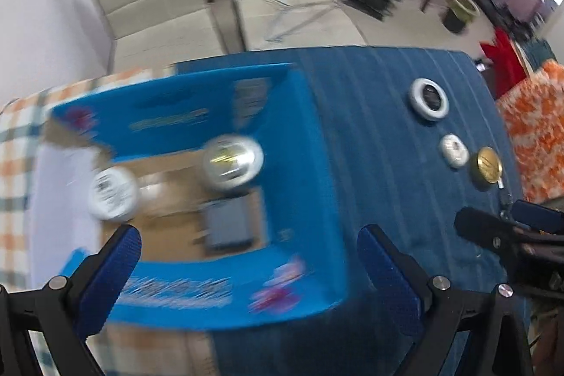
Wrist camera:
From this photo, how wide is the silver round tin seen at (233,162)?
=> 7.4 cm.
Please determine how far apart the small white disc seen at (454,150) and the silver round tin seen at (233,162) are.
=> 33.6 cm.
How far would I have to move to get from the small grey box seen at (227,222) to the white round tin seen at (114,194) in a straight line?
=> 14.9 cm.
Estimate the camera's range to the small grey box seen at (227,222).
=> 29.0 cm.
closer one? the blue cloth seen at (389,131) / the open blue cardboard box seen at (298,165)
=> The open blue cardboard box.
